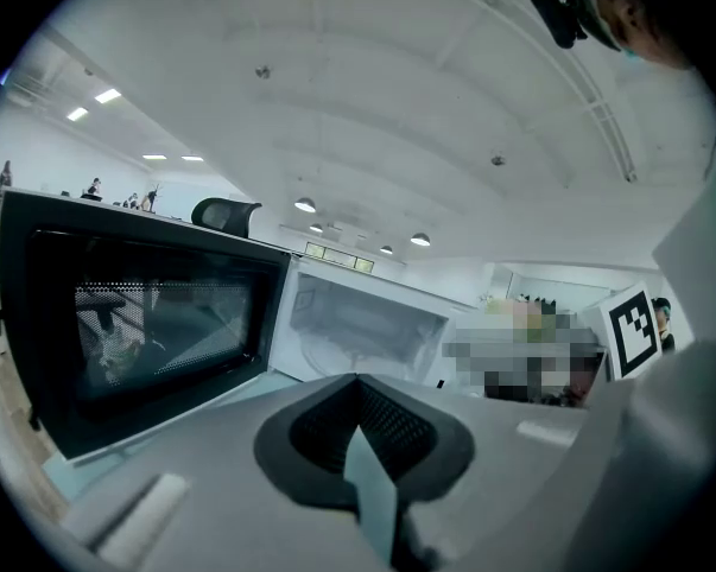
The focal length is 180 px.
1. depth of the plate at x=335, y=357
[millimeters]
395 mm
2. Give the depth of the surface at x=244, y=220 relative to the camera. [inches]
22.1 in
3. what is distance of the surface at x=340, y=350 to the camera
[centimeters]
43.7 cm
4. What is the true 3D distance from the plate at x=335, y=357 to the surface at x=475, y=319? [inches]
11.8 in
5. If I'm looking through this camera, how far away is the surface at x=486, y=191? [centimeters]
234.9 cm
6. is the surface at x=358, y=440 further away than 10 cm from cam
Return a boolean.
True
